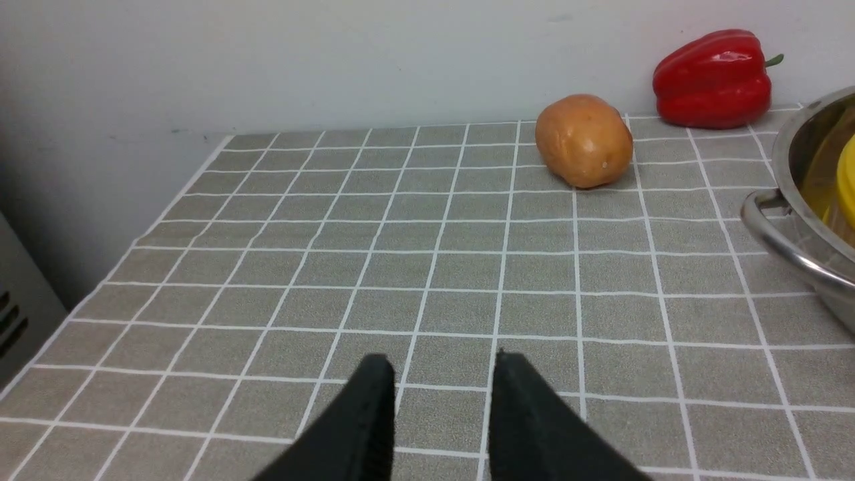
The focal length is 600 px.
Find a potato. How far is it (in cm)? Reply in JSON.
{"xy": [584, 140], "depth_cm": 42.9}
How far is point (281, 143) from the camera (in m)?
0.583
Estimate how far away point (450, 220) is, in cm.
44.8
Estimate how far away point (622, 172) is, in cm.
44.0
